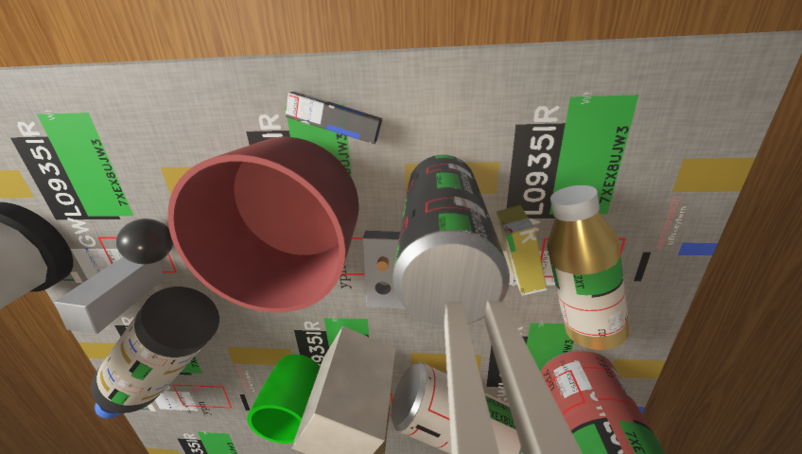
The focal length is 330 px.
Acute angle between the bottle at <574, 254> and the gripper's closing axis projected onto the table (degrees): 69
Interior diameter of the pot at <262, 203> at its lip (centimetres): 11.0
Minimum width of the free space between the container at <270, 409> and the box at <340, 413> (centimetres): 0.8
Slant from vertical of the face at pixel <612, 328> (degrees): 79
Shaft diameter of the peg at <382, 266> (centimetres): 1.0
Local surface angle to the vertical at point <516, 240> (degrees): 90
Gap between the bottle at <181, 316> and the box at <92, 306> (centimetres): 0.6
